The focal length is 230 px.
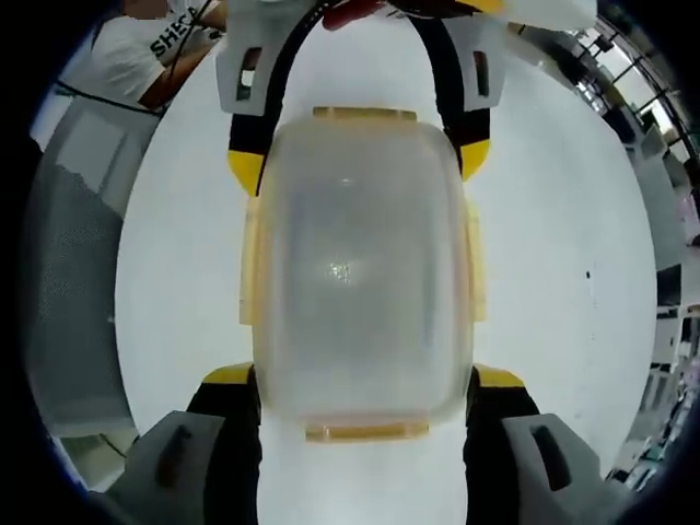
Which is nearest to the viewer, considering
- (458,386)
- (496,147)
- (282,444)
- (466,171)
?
(458,386)

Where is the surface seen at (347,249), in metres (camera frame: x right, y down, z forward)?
(-0.005, -0.008, 0.110)

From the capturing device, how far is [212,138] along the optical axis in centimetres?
18.8

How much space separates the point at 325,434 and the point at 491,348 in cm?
15.6

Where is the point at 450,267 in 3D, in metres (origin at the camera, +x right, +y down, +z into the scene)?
(0.047, 0.000, 0.111)

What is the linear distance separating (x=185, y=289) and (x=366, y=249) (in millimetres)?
171

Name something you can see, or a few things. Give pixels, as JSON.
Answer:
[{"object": "white shirt", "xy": [137, 49]}, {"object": "chair", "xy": [72, 273]}]

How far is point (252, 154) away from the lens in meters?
0.10

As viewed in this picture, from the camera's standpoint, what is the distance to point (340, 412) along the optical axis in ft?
0.31

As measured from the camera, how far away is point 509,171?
0.20 m

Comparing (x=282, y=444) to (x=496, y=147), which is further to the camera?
(x=496, y=147)

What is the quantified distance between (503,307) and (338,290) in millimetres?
159

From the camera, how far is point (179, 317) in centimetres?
16.2

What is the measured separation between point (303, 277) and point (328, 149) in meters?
0.07

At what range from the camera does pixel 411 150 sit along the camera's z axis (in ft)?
0.38

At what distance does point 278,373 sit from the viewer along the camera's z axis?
0.318 ft

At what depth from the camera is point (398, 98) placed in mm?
204

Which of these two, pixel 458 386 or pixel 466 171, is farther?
pixel 466 171
